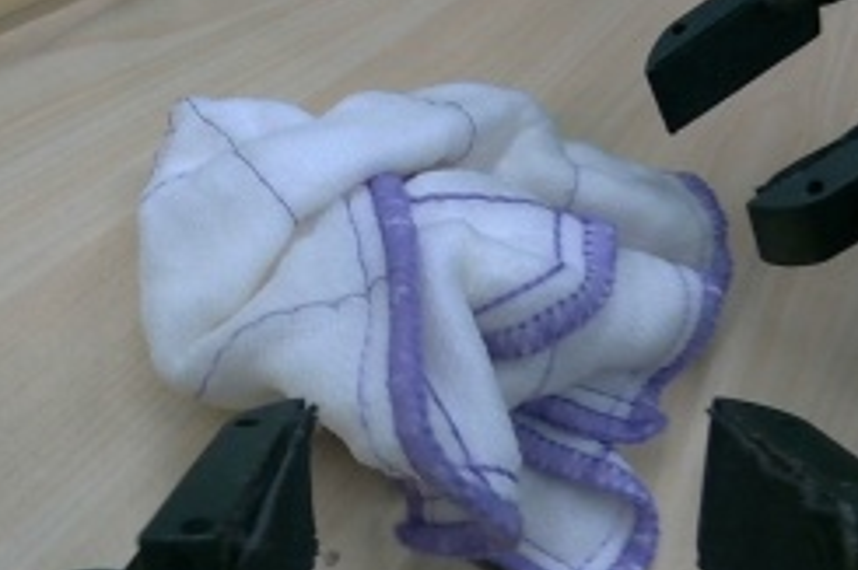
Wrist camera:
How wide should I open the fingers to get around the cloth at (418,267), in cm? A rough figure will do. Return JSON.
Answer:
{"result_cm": 12}
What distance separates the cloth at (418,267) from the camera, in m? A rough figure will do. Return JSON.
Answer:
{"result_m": 0.12}
